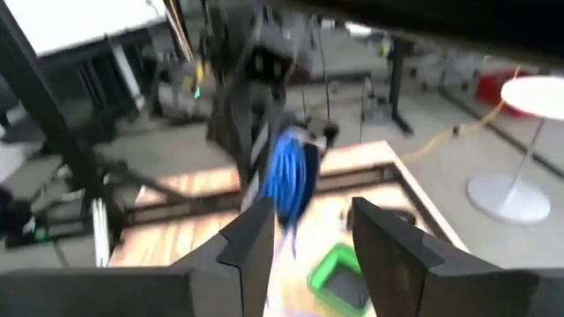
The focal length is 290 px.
I'd like the distance from the camera to point (456, 85). I need it in m.
~3.00 metres

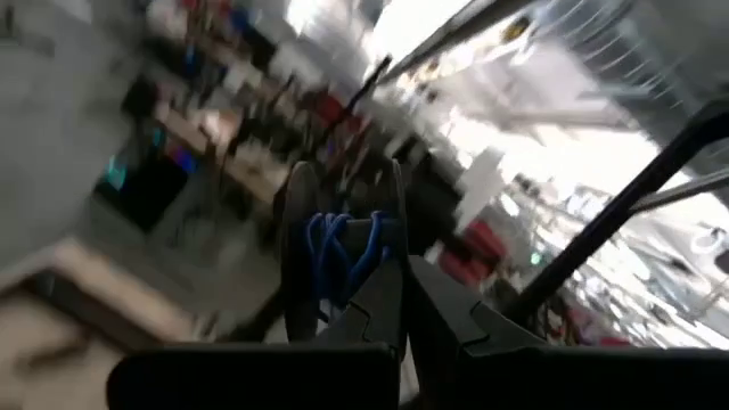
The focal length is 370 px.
I'd like the distance from the camera to point (251, 161). I need it in m.
~2.31 metres

